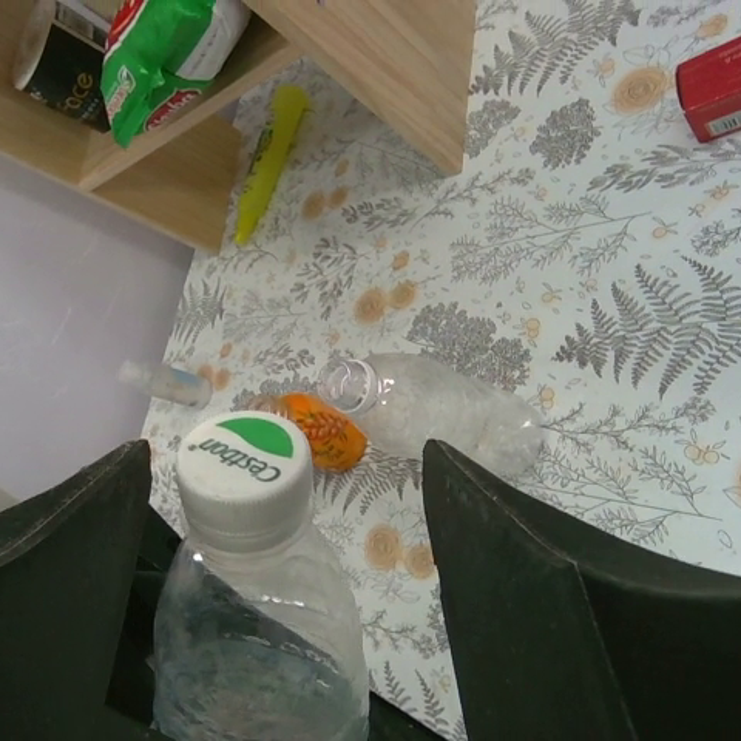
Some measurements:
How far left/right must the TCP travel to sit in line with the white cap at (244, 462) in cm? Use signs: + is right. -1.0
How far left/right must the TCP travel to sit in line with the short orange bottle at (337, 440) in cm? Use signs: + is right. 4.2
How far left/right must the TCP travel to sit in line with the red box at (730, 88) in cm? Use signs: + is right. 27.7
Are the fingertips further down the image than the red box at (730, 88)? yes
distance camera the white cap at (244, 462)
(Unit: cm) 14.8
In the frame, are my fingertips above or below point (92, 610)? above
